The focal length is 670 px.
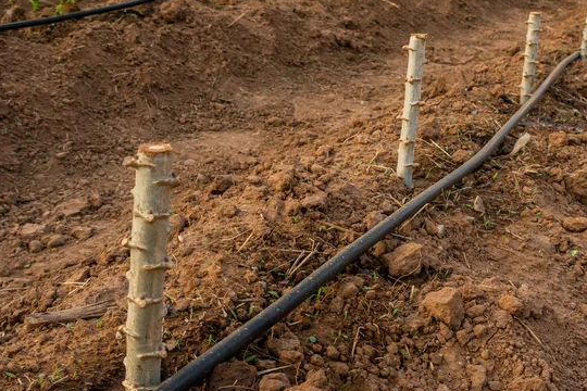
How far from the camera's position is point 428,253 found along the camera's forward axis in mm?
3319

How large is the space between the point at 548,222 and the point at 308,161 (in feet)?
4.76

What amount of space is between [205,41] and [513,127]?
2.81m

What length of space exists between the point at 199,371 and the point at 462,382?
3.62ft

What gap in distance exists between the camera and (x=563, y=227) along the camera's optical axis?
385cm

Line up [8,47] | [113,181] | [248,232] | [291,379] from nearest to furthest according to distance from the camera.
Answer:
[291,379]
[248,232]
[113,181]
[8,47]

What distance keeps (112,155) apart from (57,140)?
41cm

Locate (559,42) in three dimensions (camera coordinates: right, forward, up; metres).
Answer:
(2.85, 7.14, 1.64)

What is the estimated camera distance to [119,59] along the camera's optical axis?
549 centimetres

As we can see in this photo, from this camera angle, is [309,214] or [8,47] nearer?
[309,214]

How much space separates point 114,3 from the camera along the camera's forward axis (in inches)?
239

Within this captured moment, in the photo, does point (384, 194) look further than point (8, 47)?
No

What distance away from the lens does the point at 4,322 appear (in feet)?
9.69

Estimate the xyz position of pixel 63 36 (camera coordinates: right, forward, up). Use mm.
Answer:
(-1886, 5546, 1307)

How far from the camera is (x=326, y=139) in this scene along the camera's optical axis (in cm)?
472

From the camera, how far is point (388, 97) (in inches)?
228

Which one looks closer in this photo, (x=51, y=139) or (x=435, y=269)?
(x=435, y=269)

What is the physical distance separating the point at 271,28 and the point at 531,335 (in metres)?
4.37

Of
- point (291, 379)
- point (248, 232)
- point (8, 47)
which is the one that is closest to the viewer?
point (291, 379)

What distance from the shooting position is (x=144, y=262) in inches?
82.9

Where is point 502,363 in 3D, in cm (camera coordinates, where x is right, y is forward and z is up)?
(88, 280, -70)

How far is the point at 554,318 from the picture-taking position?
3.09 metres

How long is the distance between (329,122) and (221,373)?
3.12 meters
